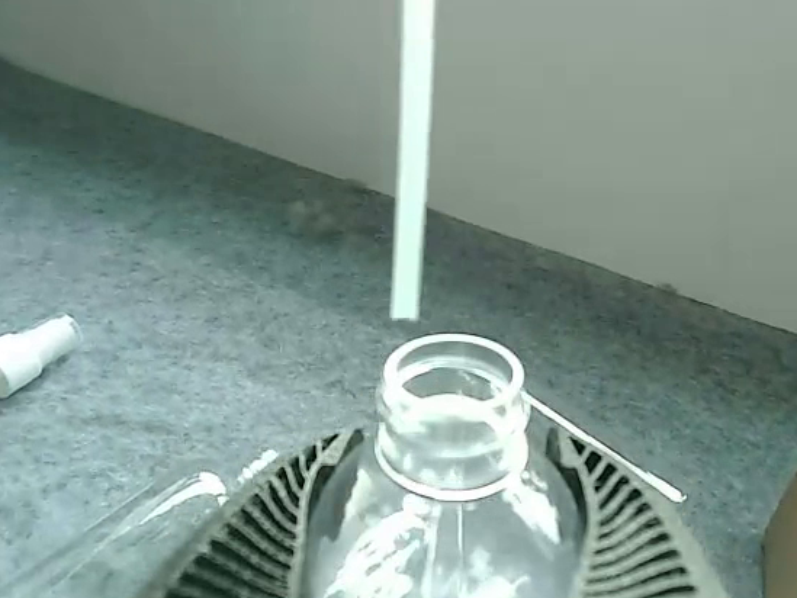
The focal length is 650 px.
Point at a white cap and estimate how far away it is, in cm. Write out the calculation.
Position in the image: (12, 360)
Endpoints: (6, 333), (29, 380)
Apparent size = sqrt((29 - 6)^2 + (380 - 333)^2) = 52 px
Physical size: about 2.3 cm
Depth = focal length * physical size / apparent size = 650 * 2.3 / 52 = 28.7 cm
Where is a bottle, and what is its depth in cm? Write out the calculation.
Position in the image: (444, 531)
Endpoints: (318, 500), (574, 500)
Apparent size = 574 - 318 = 256 px
Physical size: about 4.5 cm
Depth = focal length * physical size / apparent size = 650 * 4.5 / 256 = 11.4 cm
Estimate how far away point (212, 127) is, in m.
0.556
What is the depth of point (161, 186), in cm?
46.6
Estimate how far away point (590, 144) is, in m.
0.437
